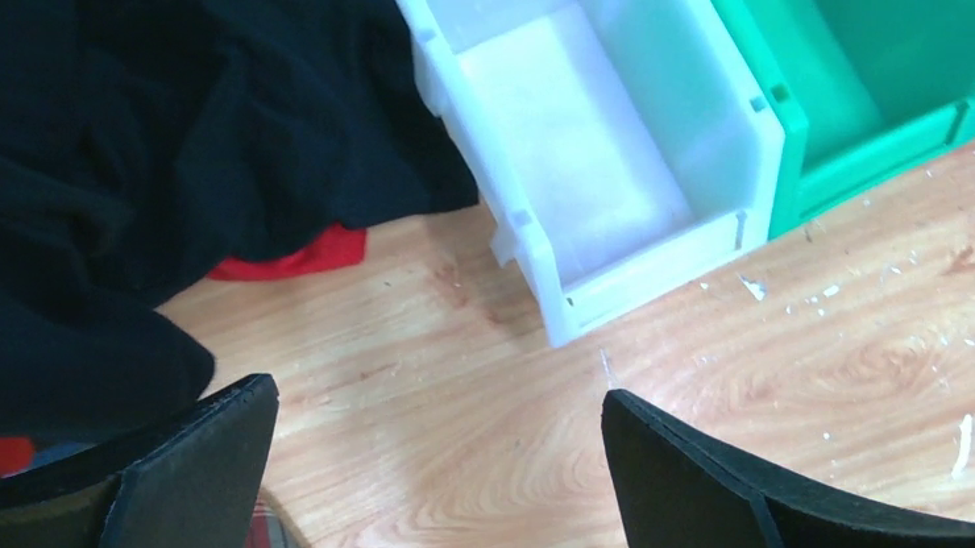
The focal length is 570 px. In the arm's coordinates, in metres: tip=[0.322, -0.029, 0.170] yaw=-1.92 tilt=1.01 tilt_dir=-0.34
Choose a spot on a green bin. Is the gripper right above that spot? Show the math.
Green bin: at (870, 66)
Going straight down, the gripper lands at: (446, 395)
Gap right in the picture: about 0.238 m
Gap up in the picture: about 0.187 m
Picture right, in the arm's axes = (cos(yaw), sin(yaw)) = (cos(-1.92), sin(-1.92)) = (-0.342, -0.940)
Picture up, in the arm's axes = (-sin(yaw), cos(yaw)) = (0.940, -0.342)
Move = gap right * picture right + gap up * picture up = 0.238 * (-0.342, -0.940) + 0.187 * (0.940, -0.342) = (0.094, -0.288) m
Goal = tip + move = (0.322, -0.029) + (0.094, -0.288) = (0.416, -0.317) m
Distance to move = sqrt(0.094^2 + (-0.288)^2) = 0.303 m
Lined up (within 0.02 m)? 0.303 >= 0.02, so no
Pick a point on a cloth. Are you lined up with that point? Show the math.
Cloth: at (337, 250)
Going straight down, the gripper lands at: (446, 395)
Gap right in the picture: about -0.058 m
Gap up in the picture: about 0.075 m
Picture right, in the arm's axes = (cos(yaw), sin(yaw)) = (cos(-1.92), sin(-1.92)) = (-0.342, -0.940)
Picture up, in the arm's axes = (-sin(yaw), cos(yaw)) = (0.940, -0.342)
Move = gap right * picture right + gap up * picture up = -0.058 * (-0.342, -0.940) + 0.075 * (0.940, -0.342) = (0.090, 0.029) m
Goal = tip + move = (0.322, -0.029) + (0.090, 0.029) = (0.412, 0.000) m
Distance to move = sqrt(0.090^2 + 0.029^2) = 0.095 m
Lined up (within 0.02 m)? 0.095 >= 0.02, so no
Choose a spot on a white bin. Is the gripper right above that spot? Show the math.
White bin: at (594, 95)
Going straight down, the gripper lands at: (446, 395)
Gap right in the picture: about 0.081 m
Gap up in the picture: about 0.168 m
Picture right, in the arm's axes = (cos(yaw), sin(yaw)) = (cos(-1.92), sin(-1.92)) = (-0.342, -0.940)
Picture up, in the arm's axes = (-sin(yaw), cos(yaw)) = (0.940, -0.342)
Move = gap right * picture right + gap up * picture up = 0.081 * (-0.342, -0.940) + 0.168 * (0.940, -0.342) = (0.130, -0.134) m
Goal = tip + move = (0.322, -0.029) + (0.130, -0.134) = (0.452, -0.163) m
Distance to move = sqrt(0.130^2 + (-0.134)^2) = 0.187 m
Lined up (within 0.02 m)? 0.187 >= 0.02, so no
